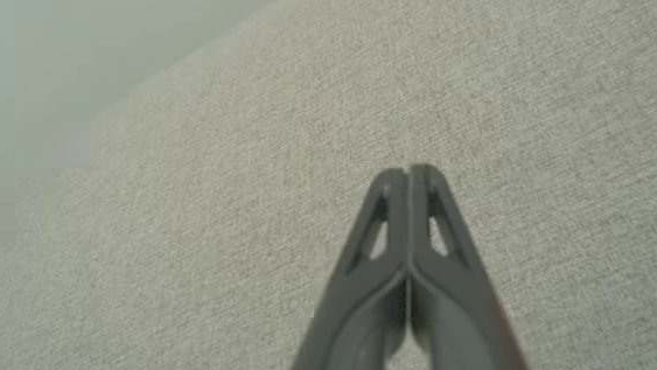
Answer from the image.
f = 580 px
Depth estimate for the surface at (481, 141), please. No need to be exact. Answer: Roughly 0.21 m from the viewpoint.
Depth estimate for the surface at (375, 22), please. No need to be exact. Answer: Roughly 0.31 m from the viewpoint.
Depth estimate for the surface at (525, 294), please. No need to be exact. Answer: Roughly 0.17 m from the viewpoint.
Depth estimate for the surface at (36, 23), please. No need to be exact. Answer: Roughly 0.76 m from the viewpoint.
Depth estimate for the surface at (463, 28), please. No need to be exact. Answer: Roughly 0.26 m from the viewpoint.
